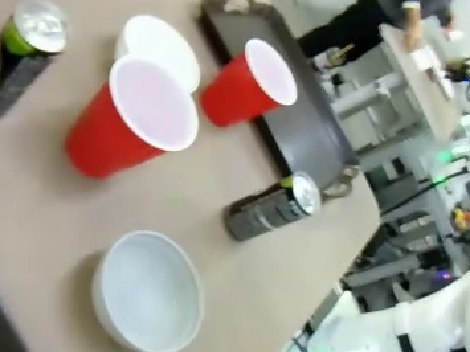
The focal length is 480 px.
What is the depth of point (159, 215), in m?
0.539
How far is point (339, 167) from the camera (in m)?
0.887
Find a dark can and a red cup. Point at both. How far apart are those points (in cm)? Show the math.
Dark can: at (294, 199), depth ≈ 53.4 cm
Red cup: at (256, 82), depth ≈ 57.1 cm
Difference in the image plane ≈ 15.0 cm
Depth difference = 57.1 - 53.4 = 3.7 cm
Straight-line distance = √(difference in the image plane² + depth difference²) = √(15.0² + 3.7²) = 15.4 cm
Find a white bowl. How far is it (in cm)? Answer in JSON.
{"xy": [147, 287], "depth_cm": 48.6}
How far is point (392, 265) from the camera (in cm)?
266.4
